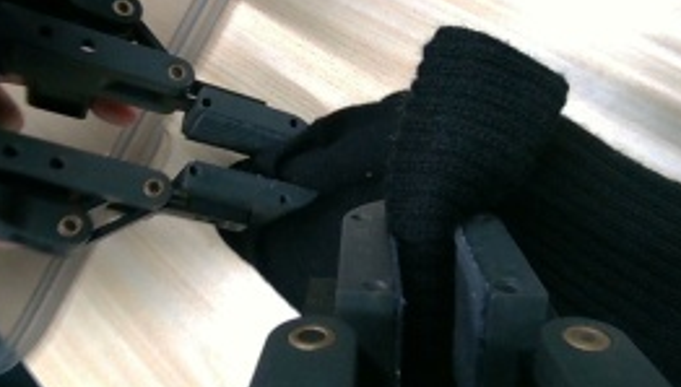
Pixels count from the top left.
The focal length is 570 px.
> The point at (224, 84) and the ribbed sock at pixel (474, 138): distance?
14.4 cm
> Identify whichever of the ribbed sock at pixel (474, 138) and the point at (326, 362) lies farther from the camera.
The ribbed sock at pixel (474, 138)
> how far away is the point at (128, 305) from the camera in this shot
22.2 cm
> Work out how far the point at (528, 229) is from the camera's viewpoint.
11.8 cm
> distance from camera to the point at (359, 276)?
8.2 cm
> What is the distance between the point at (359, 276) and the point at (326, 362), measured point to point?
1.9 cm
